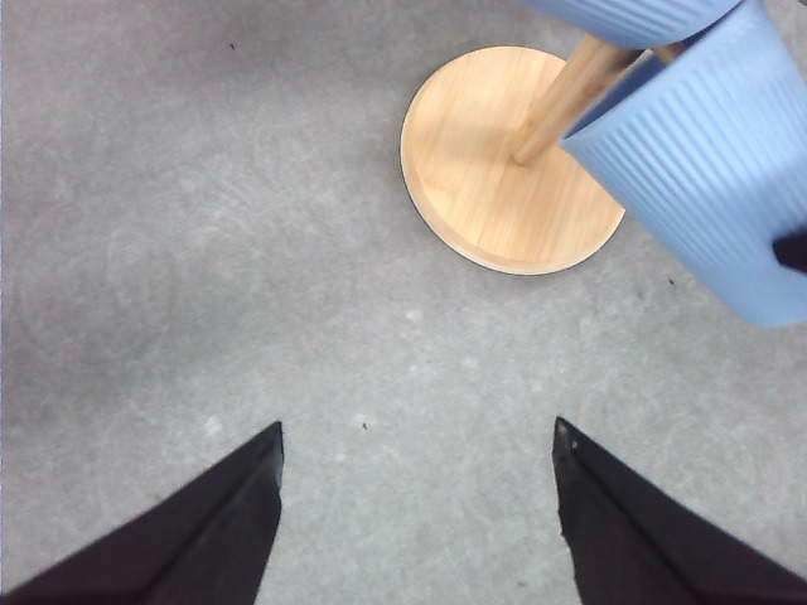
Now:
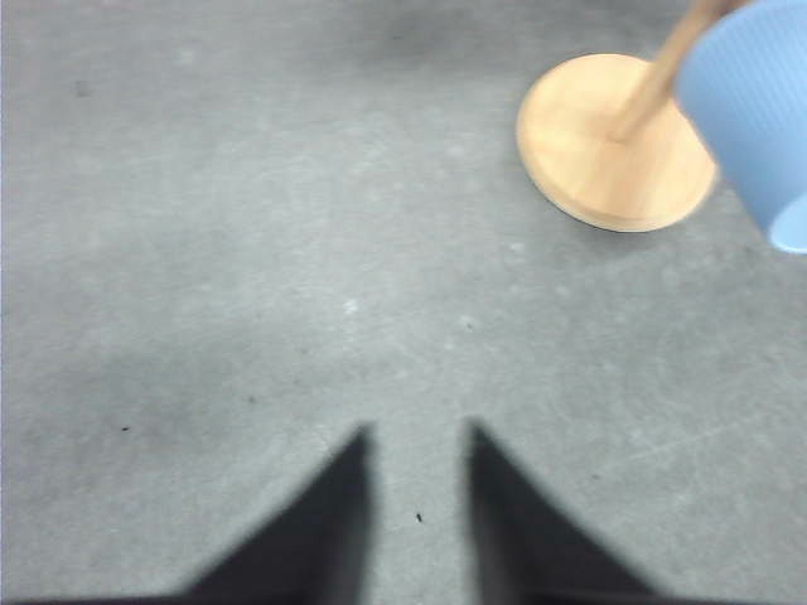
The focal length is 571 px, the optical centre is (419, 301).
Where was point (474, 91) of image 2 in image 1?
[342, 112]
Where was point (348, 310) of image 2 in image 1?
[209, 432]
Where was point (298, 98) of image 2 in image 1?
[108, 146]
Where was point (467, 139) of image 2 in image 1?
[339, 179]
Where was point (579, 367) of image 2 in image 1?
[495, 455]
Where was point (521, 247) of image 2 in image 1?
[417, 315]
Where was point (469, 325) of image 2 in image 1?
[364, 425]
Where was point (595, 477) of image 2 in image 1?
[522, 585]
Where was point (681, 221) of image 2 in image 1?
[598, 254]
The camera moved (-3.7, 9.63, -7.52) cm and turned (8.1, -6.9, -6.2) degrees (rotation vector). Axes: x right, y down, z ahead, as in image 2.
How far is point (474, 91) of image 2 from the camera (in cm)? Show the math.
In image 1: (342, 112)
Lens distortion: small
Without the rotation = (342, 112) rotated by (-8.1, 6.9, 6.2) degrees = (428, 196)
Parallax in y = 196 - 91 = 105 px
Pixels from centre = 196 - 301 = -105 px
Depth = (focal length * move down - pixels from centre * move ahead) / parallax = (571 * 9.63 - (-105) * (-7.52)) / 105 = (5498.73 - 789.6) / 105 = 4709.13 / 105 = 44.8 cm
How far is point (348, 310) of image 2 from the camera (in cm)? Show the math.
In image 1: (209, 432)
Lens distortion: small
Without the rotation = (209, 432) rotated by (-8.1, 6.9, 6.2) degrees = (260, 493)
Parallax in y = 493 - 310 = 183 px
Pixels from centre = 493 - 301 = 192 px
Depth = (focal length * move down - pixels from centre * move ahead) / parallax = (571 * 9.63 - 192 * (-7.52)) / 183 = (5498.73 - (-1443.84)) / 183 = 6942.57 / 183 = 37.9 cm
